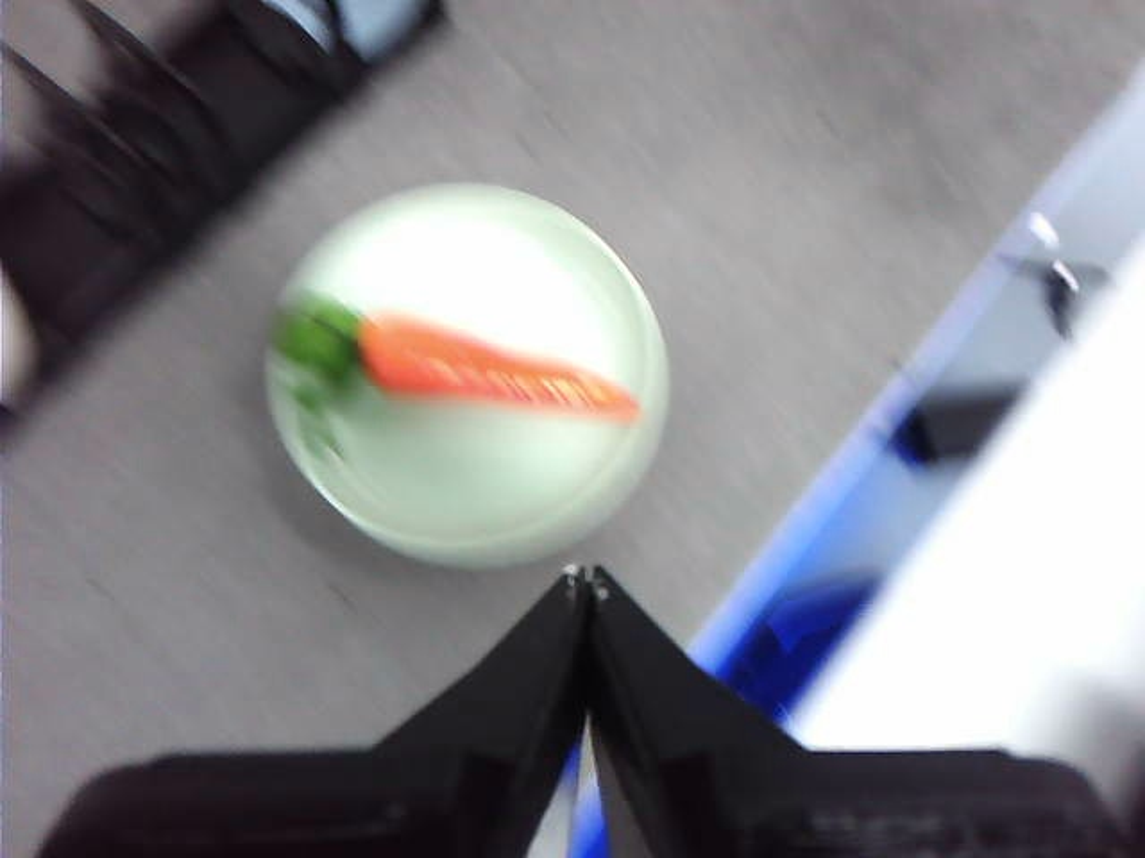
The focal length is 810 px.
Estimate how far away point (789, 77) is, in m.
0.507
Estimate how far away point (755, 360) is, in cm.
44.6
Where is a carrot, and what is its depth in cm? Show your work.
Pixel: (412, 356)
Endpoints: (358, 342), (630, 420)
Apparent size = √((630 - 358)² + (420 - 342)²) = 283 px
Physical size ≈ 14.8 cm
Distance = focal length × physical size / apparent size = 810 × 14.8 / 283 = 42.4 cm
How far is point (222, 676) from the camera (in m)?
0.398
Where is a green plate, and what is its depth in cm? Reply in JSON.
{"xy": [458, 483], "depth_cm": 42.3}
